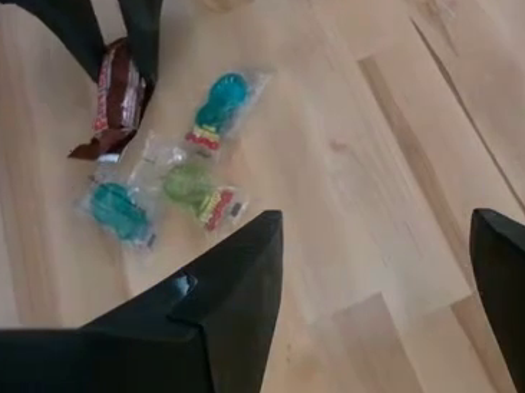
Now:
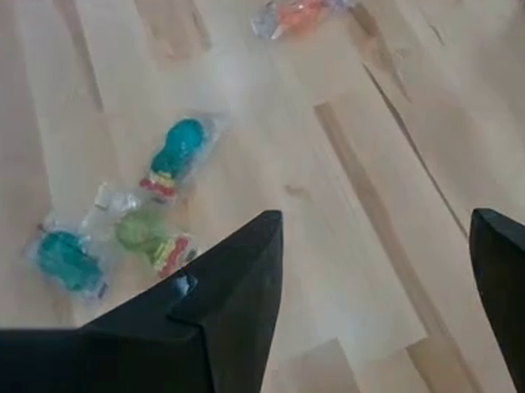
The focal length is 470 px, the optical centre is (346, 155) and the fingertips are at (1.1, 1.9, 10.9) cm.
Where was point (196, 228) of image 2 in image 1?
[240, 182]
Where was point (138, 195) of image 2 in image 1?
[183, 149]
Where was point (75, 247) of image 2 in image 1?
[125, 198]
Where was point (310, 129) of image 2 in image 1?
[354, 84]
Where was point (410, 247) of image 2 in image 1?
[456, 204]
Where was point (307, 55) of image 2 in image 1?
[351, 7]
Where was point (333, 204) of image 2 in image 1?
[377, 160]
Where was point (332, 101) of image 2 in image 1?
[376, 54]
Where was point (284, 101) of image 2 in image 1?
[327, 55]
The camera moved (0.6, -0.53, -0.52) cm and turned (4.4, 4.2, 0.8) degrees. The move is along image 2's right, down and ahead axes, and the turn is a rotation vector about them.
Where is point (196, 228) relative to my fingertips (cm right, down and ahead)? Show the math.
Same point in image 1: (240, 182)
Lens distortion: small
Corrected for the turn = (240, 182) rotated by (-4.4, -4.2, -0.8) degrees = (203, 221)
Shift in x = 203 − 196 = 7 px, too small to triangulate
Estimated depth ≈ 28.2 cm
Right of the camera = (x − centre x) × depth / focal length = (196 − 346) × 28.2 / 470 = -9.0 cm
Down from the camera = (y − centre y) × depth / focal length = (228 − 155) × 28.2 / 470 = 4.4 cm
From the fingertips = (right, down, depth) − fingertips = (-9.0, 4.4, 28.2) − (1.1, 1.9, 10.9) = (-10.1, 2.5, 17.3) cm
Between the fingers? no
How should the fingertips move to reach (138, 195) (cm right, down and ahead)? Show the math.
Same point in image 1: (183, 149)
Lens distortion: small
Corrected for the turn = (183, 149) rotated by (-4.4, -4.2, -0.8) degrees = (143, 188)
Shift in y = 188 − 195 = -7 px, too small to triangulate
Estimated depth ≈ 29.3 cm
Right of the camera = (x − centre x) × depth / focal length = (138 − 346) × 29.3 / 470 = -13.0 cm
Down from the camera = (y − centre y) × depth / focal length = (195 − 155) × 29.3 / 470 = 2.5 cm
From the fingertips = (right, down, depth) − fingertips = (-13.0, 2.5, 29.3) − (1.1, 1.9, 10.9) = (-14.1, 0.6, 18.4) cm
Between the fingers? no
